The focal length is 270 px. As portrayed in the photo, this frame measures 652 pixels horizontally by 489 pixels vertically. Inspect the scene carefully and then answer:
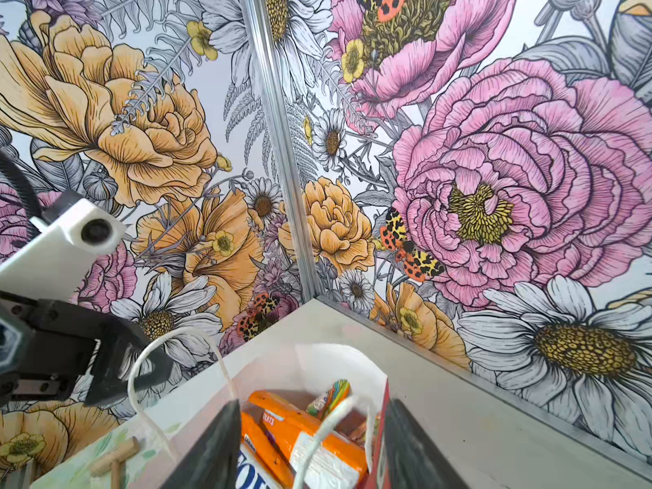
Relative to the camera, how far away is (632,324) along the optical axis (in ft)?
1.16

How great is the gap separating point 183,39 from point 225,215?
1.145 ft

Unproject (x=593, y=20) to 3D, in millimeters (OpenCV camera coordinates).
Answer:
(272, -214, 309)

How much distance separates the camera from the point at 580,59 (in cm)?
32.2

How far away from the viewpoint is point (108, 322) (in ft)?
0.72

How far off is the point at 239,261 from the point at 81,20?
1.689ft

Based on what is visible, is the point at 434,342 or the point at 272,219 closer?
the point at 434,342

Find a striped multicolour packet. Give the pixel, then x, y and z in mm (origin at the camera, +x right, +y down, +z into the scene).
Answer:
[331, 395], at (5, 148, 278)

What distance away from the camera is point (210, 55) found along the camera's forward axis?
0.60m

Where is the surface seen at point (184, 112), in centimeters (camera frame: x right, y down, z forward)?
(-30.6, -26.4, 58.9)

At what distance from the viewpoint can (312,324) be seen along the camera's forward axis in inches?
29.30

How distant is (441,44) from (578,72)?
0.17 metres

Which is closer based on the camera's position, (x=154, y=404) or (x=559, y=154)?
(x=559, y=154)

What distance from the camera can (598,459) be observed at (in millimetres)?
387

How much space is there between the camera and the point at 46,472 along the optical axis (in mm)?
508

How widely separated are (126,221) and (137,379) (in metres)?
0.47

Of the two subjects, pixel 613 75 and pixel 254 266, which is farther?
pixel 254 266

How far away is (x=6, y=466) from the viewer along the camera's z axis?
0.47 metres
